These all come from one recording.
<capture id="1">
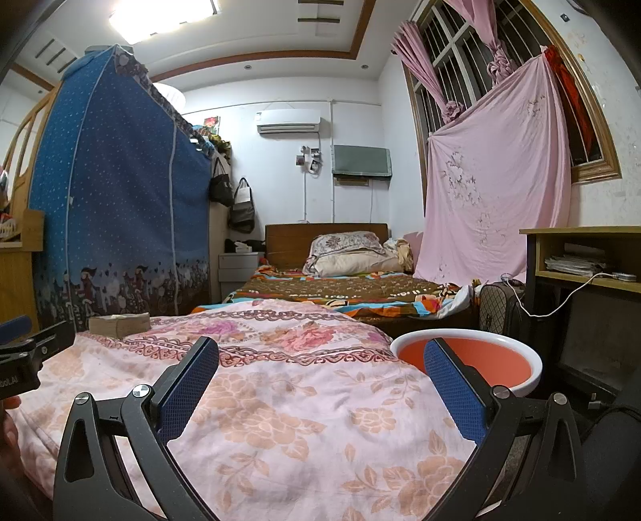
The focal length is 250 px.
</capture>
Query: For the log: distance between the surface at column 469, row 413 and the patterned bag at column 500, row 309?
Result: 3.0 ft
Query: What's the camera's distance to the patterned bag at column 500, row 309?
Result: 2.4 ft
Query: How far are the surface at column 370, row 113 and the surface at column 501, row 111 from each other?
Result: 7.4 ft
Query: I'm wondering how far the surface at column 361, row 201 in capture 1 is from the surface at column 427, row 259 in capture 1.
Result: 4.3 ft
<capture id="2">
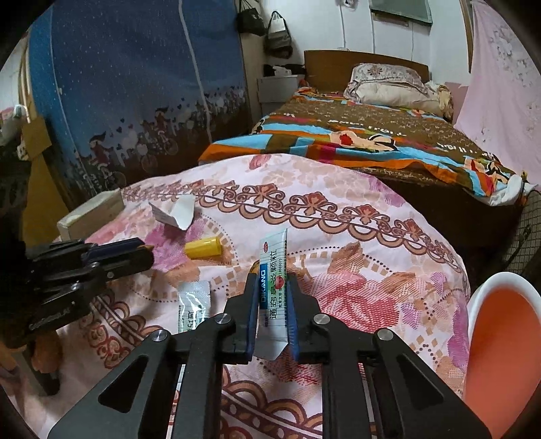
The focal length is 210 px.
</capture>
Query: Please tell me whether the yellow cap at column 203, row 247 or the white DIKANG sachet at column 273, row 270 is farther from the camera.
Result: the yellow cap
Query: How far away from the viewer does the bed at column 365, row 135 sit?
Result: 2.4 ft
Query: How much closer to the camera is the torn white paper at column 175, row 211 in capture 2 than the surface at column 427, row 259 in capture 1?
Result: 5.4 ft
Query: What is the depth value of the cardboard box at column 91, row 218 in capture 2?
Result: 0.8 ft
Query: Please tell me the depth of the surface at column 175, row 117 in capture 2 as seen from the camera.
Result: 2.9 ft
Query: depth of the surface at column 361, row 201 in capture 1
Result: 9.4 ft
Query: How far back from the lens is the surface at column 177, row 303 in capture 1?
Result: 4.4 ft
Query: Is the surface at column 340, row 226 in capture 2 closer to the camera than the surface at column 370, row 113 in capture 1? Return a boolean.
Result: true
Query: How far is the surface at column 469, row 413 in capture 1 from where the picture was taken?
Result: 0.2 ft
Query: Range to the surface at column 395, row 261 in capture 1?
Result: 7.6 ft
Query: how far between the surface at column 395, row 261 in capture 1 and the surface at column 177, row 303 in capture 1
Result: 6.3 ft
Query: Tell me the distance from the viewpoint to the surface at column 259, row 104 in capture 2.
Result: 6.0 ft
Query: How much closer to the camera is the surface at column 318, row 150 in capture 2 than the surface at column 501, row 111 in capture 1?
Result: 1.2 ft
